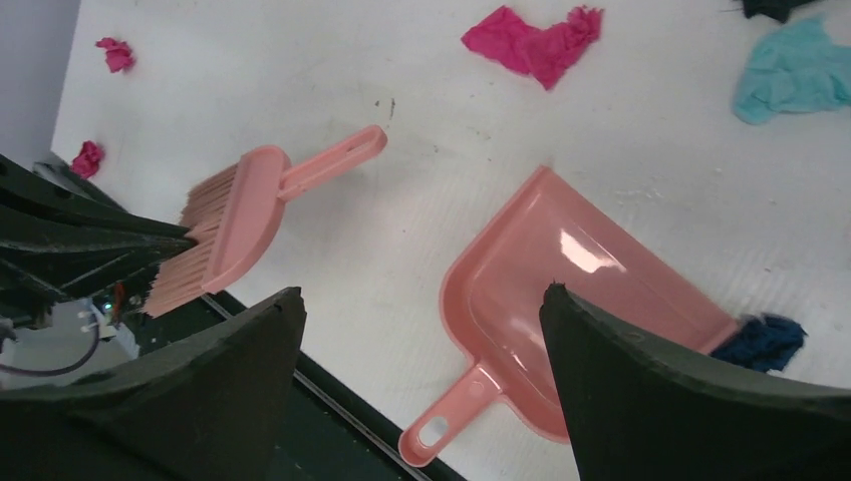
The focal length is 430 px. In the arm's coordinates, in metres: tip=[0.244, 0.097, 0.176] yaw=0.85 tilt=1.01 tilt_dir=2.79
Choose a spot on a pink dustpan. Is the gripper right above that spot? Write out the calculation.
Pink dustpan: pixel (551, 241)
Where the gripper would land: (541, 276)
Error right in the picture ~ 0.007 m
Error up in the picture ~ 0.024 m
Picture right, in the arm's axes = (cos(yaw), sin(yaw)) = (cos(0.85), sin(0.85)) = (0.660, 0.751)
Picture up, in the arm's axes = (-sin(yaw), cos(yaw)) = (-0.751, 0.660)
Move = error right * picture right + error up * picture up = 0.007 * (0.660, 0.751) + 0.024 * (-0.751, 0.660) = (-0.013, 0.021) m
New position = tip + move = (0.244, 0.097) + (-0.013, 0.021) = (0.231, 0.118) m
Length of the move = sqrt((-0.013)**2 + 0.021**2) = 0.025 m
Lined up (within 0.02 m)? 0.025 >= 0.02, so no
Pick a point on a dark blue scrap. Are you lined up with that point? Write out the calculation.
Dark blue scrap: pixel (761, 350)
Where the gripper would land: (541, 276)
Error right in the picture ~ 0.118 m
Error up in the picture ~ -0.036 m
Picture right, in the arm's axes = (cos(yaw), sin(yaw)) = (cos(0.85), sin(0.85)) = (0.660, 0.751)
Picture up, in the arm's axes = (-sin(yaw), cos(yaw)) = (-0.751, 0.660)
Move = error right * picture right + error up * picture up = 0.118 * (0.660, 0.751) + (-0.036) * (-0.751, 0.660) = (0.105, 0.065) m
New position = tip + move = (0.244, 0.097) + (0.105, 0.065) = (0.349, 0.162) m
Length of the move = sqrt(0.105**2 + 0.065**2) = 0.123 m
Lined up (within 0.02 m)? 0.123 >= 0.02, so no
